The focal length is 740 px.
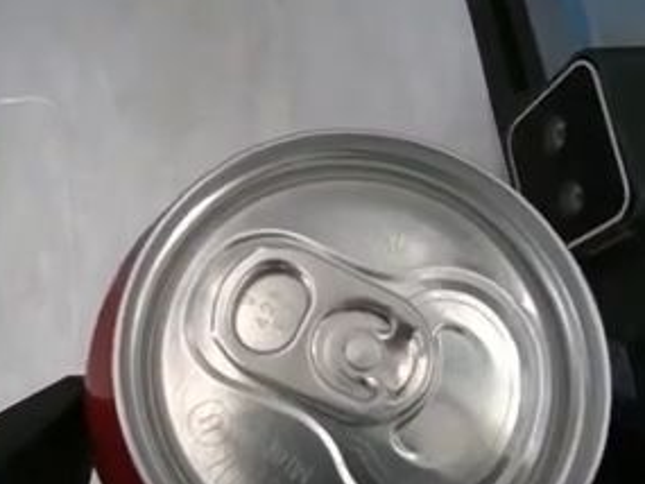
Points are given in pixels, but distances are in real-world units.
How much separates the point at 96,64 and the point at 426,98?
106mm

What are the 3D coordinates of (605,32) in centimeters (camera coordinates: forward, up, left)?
(128.0, 33.9, -45.5)

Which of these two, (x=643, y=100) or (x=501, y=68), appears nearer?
(x=643, y=100)

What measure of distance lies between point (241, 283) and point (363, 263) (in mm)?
15

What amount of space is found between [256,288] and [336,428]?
18 millimetres

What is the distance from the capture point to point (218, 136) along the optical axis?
227mm

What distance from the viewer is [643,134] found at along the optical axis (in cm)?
18.6

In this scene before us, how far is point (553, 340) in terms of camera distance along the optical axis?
87 millimetres

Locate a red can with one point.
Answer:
(356, 374)

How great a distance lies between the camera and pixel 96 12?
0.773 ft

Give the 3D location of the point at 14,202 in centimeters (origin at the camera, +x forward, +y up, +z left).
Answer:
(20.9, 1.2, 9.1)

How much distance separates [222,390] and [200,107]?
0.532ft

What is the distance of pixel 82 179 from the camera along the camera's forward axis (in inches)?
8.46

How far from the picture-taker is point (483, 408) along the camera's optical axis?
8.4cm

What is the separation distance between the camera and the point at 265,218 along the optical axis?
0.09 m

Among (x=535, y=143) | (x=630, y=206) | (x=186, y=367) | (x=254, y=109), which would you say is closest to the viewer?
(x=186, y=367)

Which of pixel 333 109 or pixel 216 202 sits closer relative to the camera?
pixel 216 202

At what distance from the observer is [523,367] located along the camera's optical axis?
8.6 centimetres
